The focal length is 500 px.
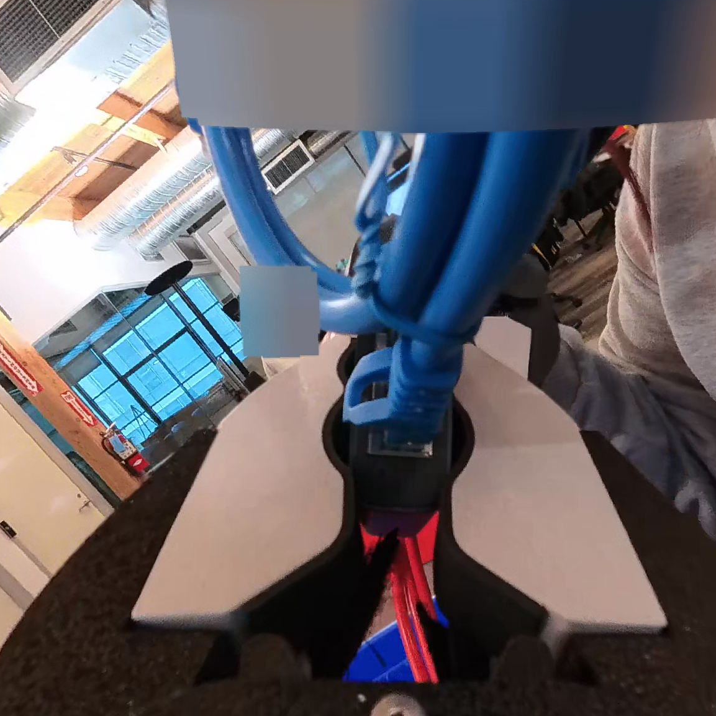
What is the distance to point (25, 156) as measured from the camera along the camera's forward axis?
9.419 feet

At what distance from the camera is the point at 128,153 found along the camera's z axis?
206.12 inches

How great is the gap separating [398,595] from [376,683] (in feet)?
0.230

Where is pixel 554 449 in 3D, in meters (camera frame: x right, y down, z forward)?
(0.036, 0.017, 0.087)

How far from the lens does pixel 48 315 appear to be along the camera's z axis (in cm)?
496.0

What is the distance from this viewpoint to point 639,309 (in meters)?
0.343

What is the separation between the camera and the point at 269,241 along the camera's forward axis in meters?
0.092

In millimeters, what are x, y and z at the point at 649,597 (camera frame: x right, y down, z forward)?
(39, 32, 62)

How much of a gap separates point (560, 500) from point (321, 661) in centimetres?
5.0

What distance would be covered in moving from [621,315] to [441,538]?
360mm

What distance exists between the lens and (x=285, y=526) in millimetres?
75

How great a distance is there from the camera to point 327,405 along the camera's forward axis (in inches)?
3.94

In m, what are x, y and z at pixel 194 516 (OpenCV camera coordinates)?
(-0.024, 0.024, 0.077)

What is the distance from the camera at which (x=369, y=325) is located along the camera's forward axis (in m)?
0.076

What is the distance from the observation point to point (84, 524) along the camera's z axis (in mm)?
4880
